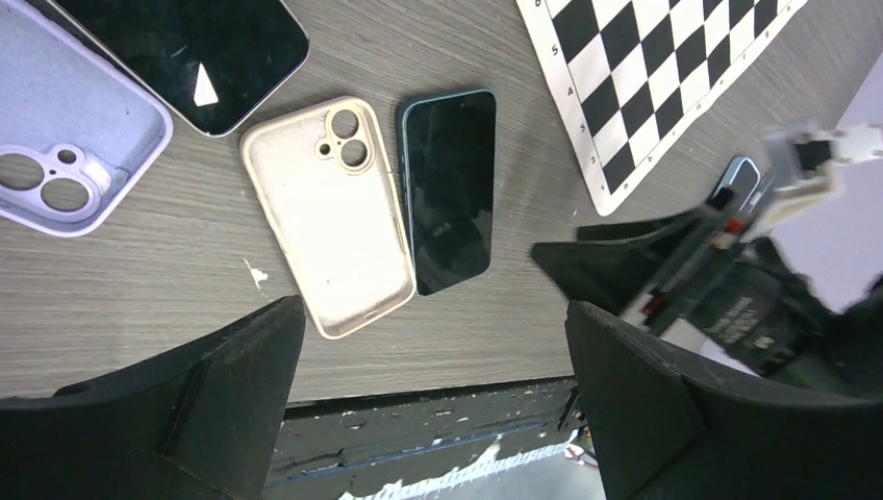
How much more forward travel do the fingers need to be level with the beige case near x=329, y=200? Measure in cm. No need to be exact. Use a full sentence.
Along where the gripper points, the separation between its tips and the beige case near x=329, y=200 is 12 centimeters.
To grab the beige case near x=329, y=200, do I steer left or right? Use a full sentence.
To line up with the beige case near x=329, y=200, the gripper must shift left.
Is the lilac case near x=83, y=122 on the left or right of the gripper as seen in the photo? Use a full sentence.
In this image, the lilac case near x=83, y=122 sits on the gripper's left.
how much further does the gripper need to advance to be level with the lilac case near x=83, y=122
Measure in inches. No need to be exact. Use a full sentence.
Along the tool axis, the lilac case near x=83, y=122 sits beyond the tool tip by 3 inches.
